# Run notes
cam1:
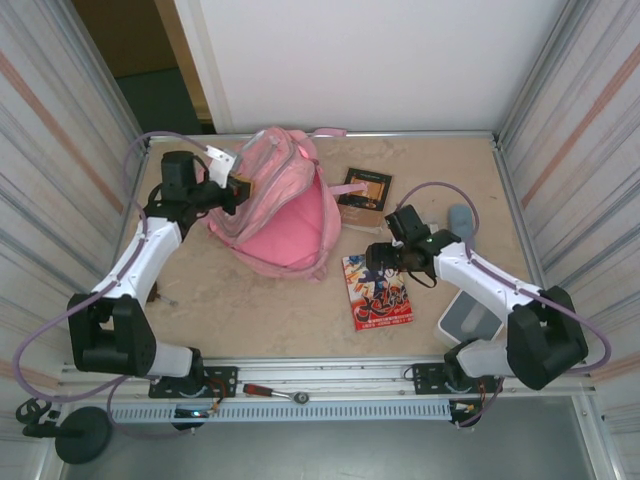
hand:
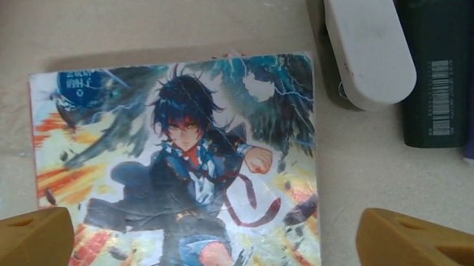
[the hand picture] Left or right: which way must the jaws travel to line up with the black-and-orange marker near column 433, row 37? right
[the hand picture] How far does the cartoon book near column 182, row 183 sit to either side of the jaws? left: 0.018 metres
